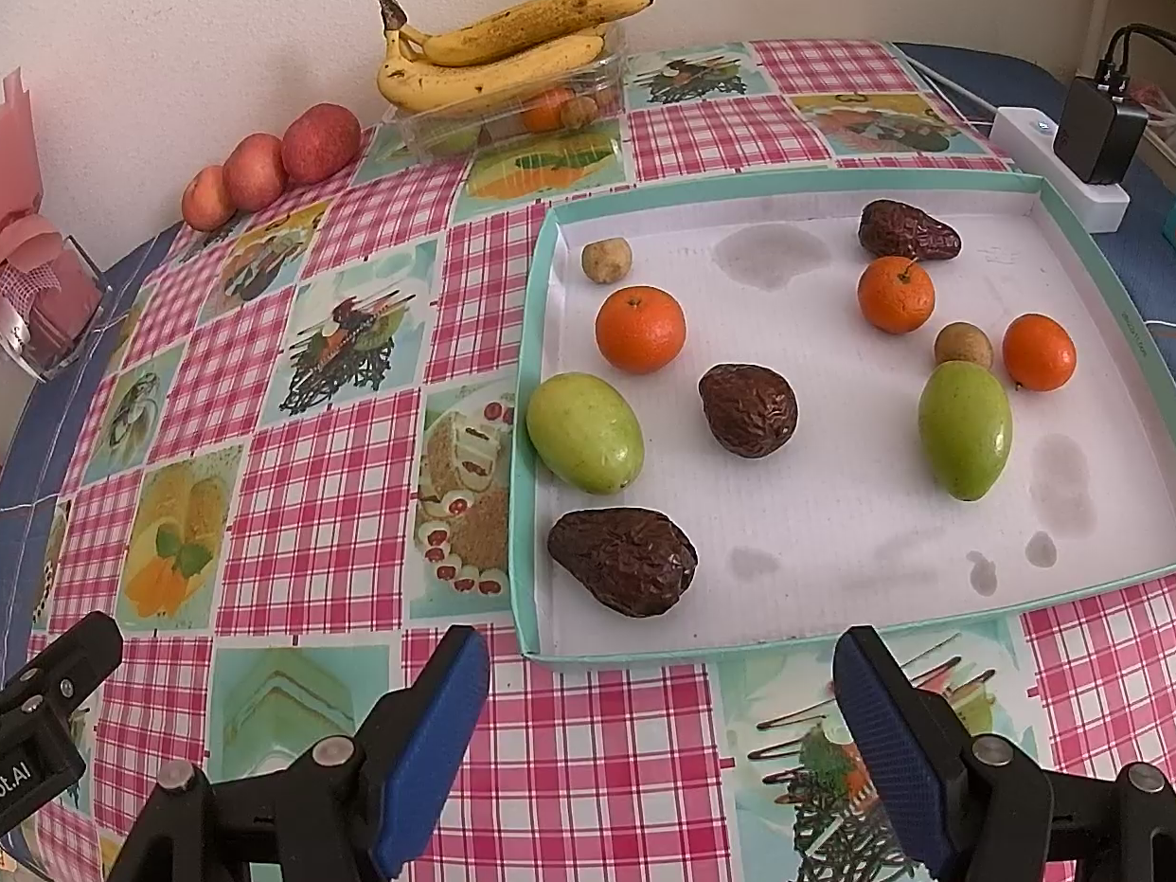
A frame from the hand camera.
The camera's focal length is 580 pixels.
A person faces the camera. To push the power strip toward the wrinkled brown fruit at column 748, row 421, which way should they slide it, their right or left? Right.
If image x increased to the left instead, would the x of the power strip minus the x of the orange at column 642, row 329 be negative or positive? Negative.
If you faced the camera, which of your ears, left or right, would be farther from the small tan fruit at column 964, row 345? Right.
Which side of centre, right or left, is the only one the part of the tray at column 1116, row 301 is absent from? Left.
